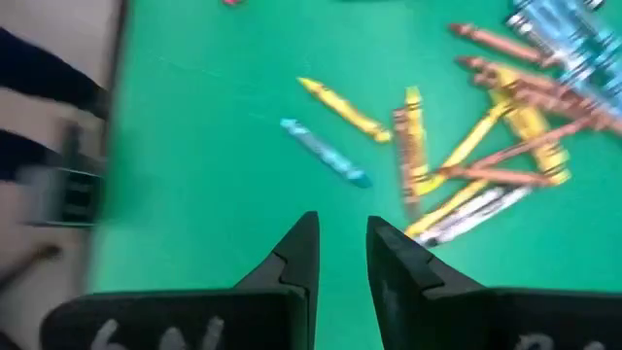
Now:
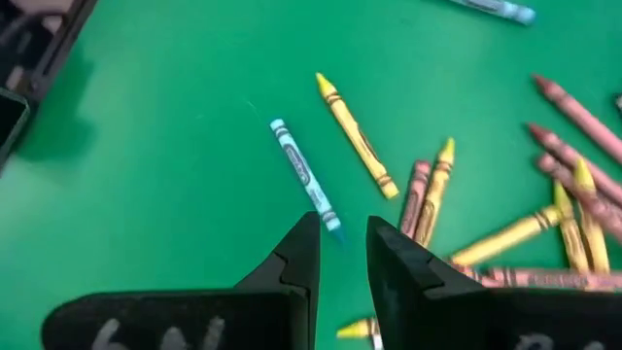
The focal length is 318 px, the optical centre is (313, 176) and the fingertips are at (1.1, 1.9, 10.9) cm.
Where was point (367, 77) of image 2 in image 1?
[337, 67]
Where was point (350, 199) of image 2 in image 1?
[358, 153]
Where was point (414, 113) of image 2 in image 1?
[378, 79]
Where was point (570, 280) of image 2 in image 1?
[522, 148]
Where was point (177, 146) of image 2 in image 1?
[220, 166]
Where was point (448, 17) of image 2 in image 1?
[374, 7]
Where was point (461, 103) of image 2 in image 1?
[406, 60]
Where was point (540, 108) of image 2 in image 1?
[460, 44]
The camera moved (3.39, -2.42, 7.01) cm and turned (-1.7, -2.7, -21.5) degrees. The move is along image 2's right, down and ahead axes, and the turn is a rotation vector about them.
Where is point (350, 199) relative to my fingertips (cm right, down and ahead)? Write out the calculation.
Same point in image 1: (358, 153)
Lens distortion: small
Corrected for the turn = (358, 153) rotated by (1.7, 2.7, 21.5) degrees = (380, 165)
Disparity in y = 165 - 199 = -34 px
Pixels from centre = 165 - 176 = -11 px
Depth = (focal length · move down - pixels from centre · move ahead) / disparity = (318 · (-2.42) - (-11) · 7.01) / (-34) = (-769.56 - (-77.11)) / (-34) = -692.45 / (-34) = 20.4 cm
Right of the camera = (x - centre x) · depth / focal length = (350 - 313) · 20.4 / 318 = 2.4 cm
Down from the camera = (y - centre y) · depth / focal length = (199 - 176) · 20.4 / 318 = 1.5 cm
From the fingertips = (right, down, depth) - fingertips = (2.4, 1.5, 20.4) - (1.1, 1.9, 10.9) = (1.3, -0.4, 9.5) cm
Would closing now pinch that exact spot? no
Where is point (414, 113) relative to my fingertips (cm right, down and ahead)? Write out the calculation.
Same point in image 1: (378, 79)
Lens distortion: small
Corrected for the turn = (378, 79) rotated by (1.7, 2.7, 21.5) degrees = (428, 102)
Disparity in x = 428 - 414 = 14 px
Pixels from centre = 428 - 313 = 115 px
Depth = (focal length · move right - pixels from centre · move ahead) / disparity = (318 · 3.39 - 115 · 7.01) / 14 = (1078.02 - 806.15) / 14 = 271.87 / 14 = 19.4 cm
Right of the camera = (x - centre x) · depth / focal length = (414 - 313) · 19.4 / 318 = 6.2 cm
Down from the camera = (y - centre y) · depth / focal length = (113 - 176) · 19.4 / 318 = -3.8 cm
From the fingertips = (right, down, depth) - fingertips = (6.2, -3.8, 19.4) - (1.1, 1.9, 10.9) = (5.1, -5.7, 8.5) cm
Would closing now pinch that exact spot? no
